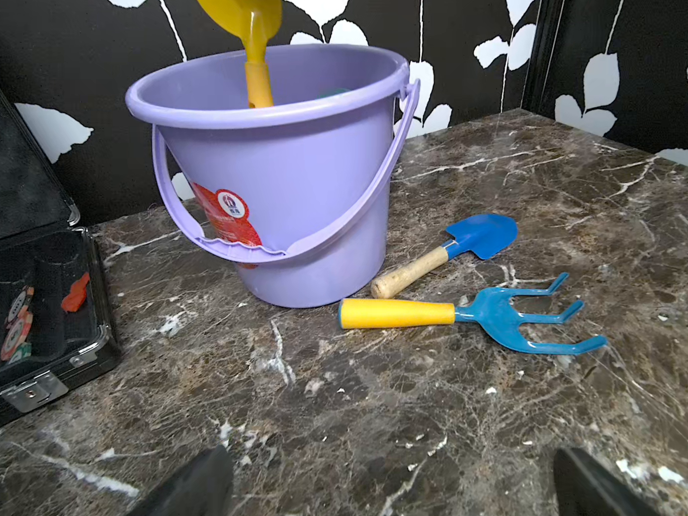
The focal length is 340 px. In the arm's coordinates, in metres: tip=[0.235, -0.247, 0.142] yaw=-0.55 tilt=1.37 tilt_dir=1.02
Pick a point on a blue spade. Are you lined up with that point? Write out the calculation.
Blue spade: pixel (481, 237)
Spot straight below the gripper: below the picture
Offset right in the picture ≈ 0.103 m
Offset up in the picture ≈ 0.278 m
Picture right, in the arm's axes = (cos(yaw), sin(yaw)) = (cos(-0.55), sin(-0.55)) = (0.853, -0.523)
Picture up, in the arm's axes = (-sin(yaw), cos(yaw)) = (0.523, 0.853)
Move = offset right × picture right + offset up × picture up = 0.103 × (0.853, -0.523) + 0.278 × (0.523, 0.853) = (0.233, 0.183) m
Target = tip + move = (0.235, -0.247) + (0.233, 0.183) = (0.468, -0.064) m
Distance to move = √(0.233² + 0.183²) = 0.296 m
Lined up (within 0.02 m)? 0.296 ≥ 0.02, so no
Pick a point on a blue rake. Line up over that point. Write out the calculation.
Blue rake: pixel (504, 314)
Spot straight below the gripper: below the picture
Offset right in the picture ≈ 0.101 m
Offset up in the picture ≈ 0.169 m
Picture right, in the arm's axes = (cos(yaw), sin(yaw)) = (cos(-0.55), sin(-0.55)) = (0.853, -0.523)
Picture up, in the arm's axes = (-sin(yaw), cos(yaw)) = (0.523, 0.853)
Move = offset right × picture right + offset up × picture up = 0.101 × (0.853, -0.523) + 0.169 × (0.523, 0.853) = (0.175, 0.091) m
Target = tip + move = (0.235, -0.247) + (0.175, 0.091) = (0.410, -0.156) m
Distance to move = √(0.175² + 0.091²) = 0.197 m
Lined up already (within 0.02 m)? 0.197 ≥ 0.02, so no
